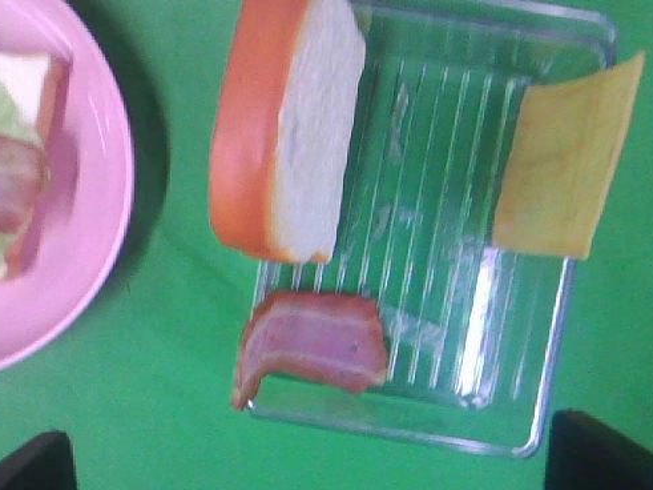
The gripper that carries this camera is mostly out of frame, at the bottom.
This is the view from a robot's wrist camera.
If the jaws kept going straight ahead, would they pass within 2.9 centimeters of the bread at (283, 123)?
no
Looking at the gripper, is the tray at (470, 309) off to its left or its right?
right
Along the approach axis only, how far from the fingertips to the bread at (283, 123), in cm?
9.9
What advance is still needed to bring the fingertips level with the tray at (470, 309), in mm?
208
